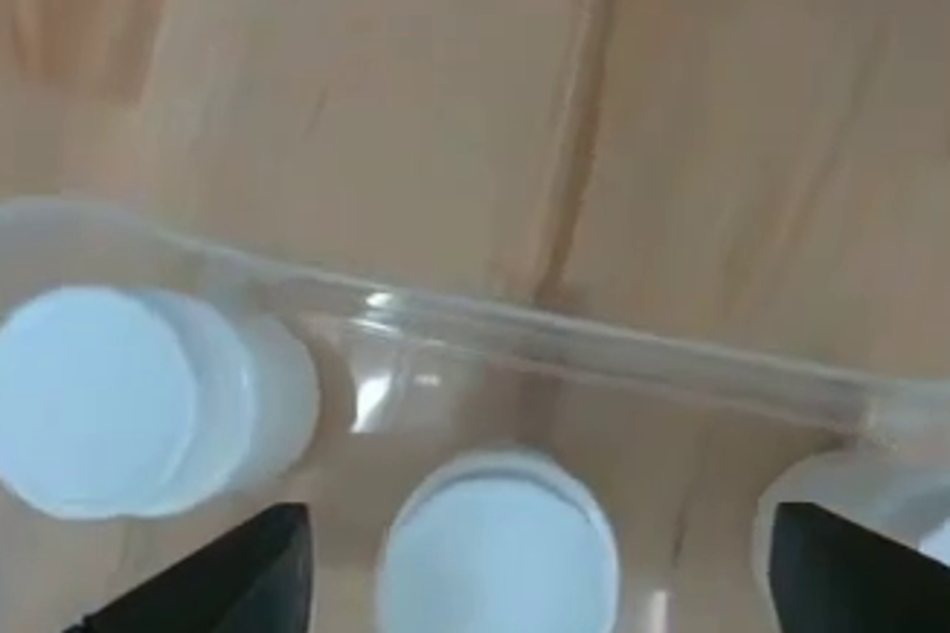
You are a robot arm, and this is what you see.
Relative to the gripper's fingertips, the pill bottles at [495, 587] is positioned 7 millimetres to the left, 20 millimetres down and 26 millimetres forward.
